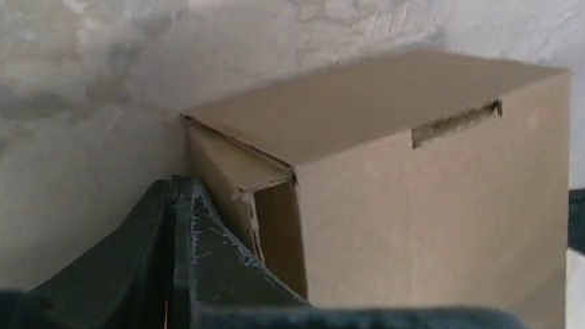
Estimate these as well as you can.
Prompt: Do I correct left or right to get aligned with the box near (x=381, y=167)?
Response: right

